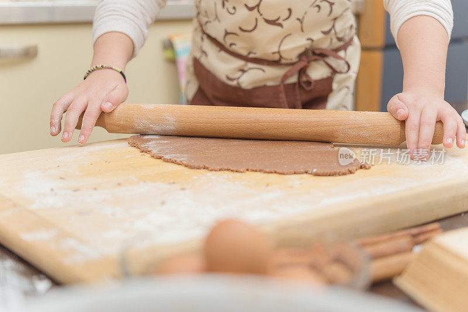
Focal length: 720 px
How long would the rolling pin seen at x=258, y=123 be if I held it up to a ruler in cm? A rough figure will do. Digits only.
45
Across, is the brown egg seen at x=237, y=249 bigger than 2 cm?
yep
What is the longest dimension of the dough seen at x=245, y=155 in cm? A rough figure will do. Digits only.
28
